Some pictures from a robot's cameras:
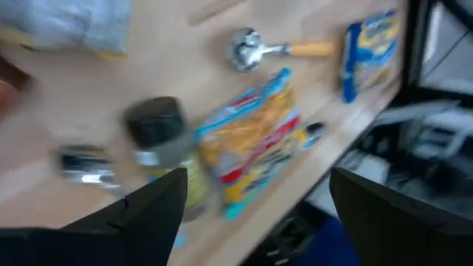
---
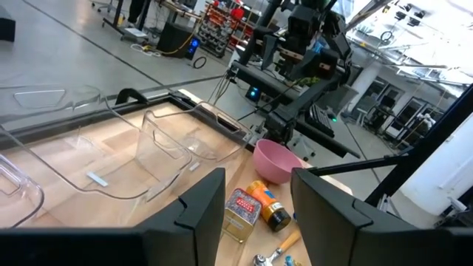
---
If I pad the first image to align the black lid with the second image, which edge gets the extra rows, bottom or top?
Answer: Top
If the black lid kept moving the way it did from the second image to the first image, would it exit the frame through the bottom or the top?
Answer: The top
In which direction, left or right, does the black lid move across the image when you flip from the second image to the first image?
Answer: Left
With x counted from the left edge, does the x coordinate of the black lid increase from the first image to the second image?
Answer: Yes
